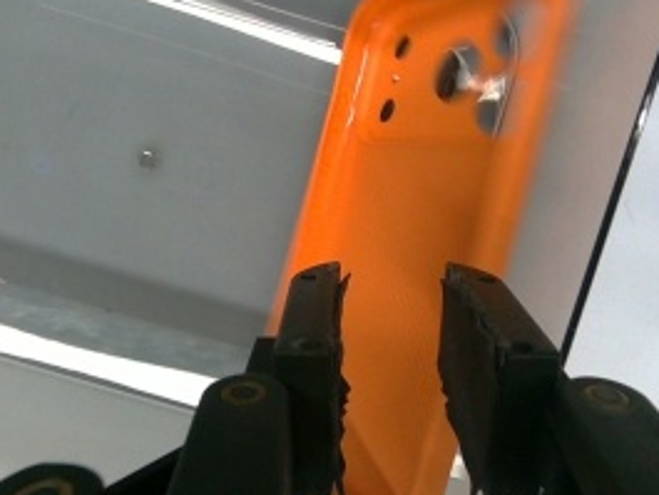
- What's the depth of the spot at <262, 21> in this frame?
- approx. 18.3 centimetres
- What's the depth of the spot at <118, 389> in this frame?
- approx. 19.4 centimetres
- What's the depth of the spot at <108, 108> in this frame?
- approx. 18.7 centimetres
- What's the depth of the spot at <635, 16> in this frame?
- approx. 18.0 centimetres
- What's the depth of the spot at <369, 103> in this frame?
- approx. 17.1 centimetres
- What's the depth of the spot at <242, 43> in this frame?
- approx. 18.4 centimetres
- Report the depth value at the spot at <386, 70>.
- approx. 16.8 centimetres
